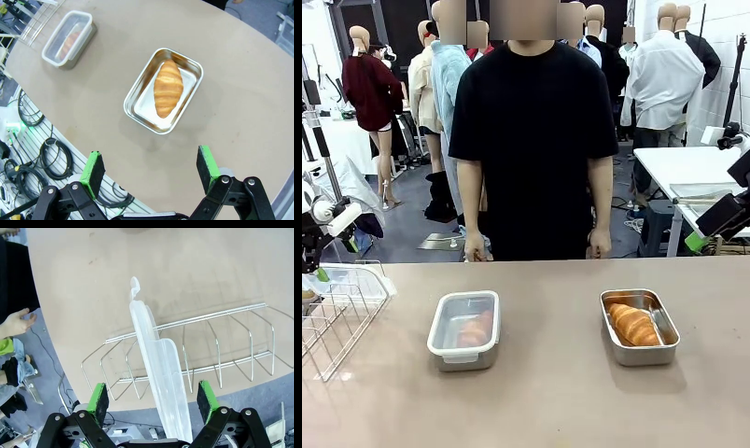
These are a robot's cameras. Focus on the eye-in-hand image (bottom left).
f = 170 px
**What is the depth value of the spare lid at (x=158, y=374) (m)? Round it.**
Depth: 0.13 m.

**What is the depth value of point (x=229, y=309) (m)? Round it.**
Depth: 0.25 m.

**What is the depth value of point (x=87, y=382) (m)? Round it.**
Depth: 0.36 m.

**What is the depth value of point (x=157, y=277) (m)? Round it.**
Depth: 0.26 m.

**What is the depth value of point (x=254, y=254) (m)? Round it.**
Depth: 0.21 m.

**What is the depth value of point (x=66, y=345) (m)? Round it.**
Depth: 0.35 m.

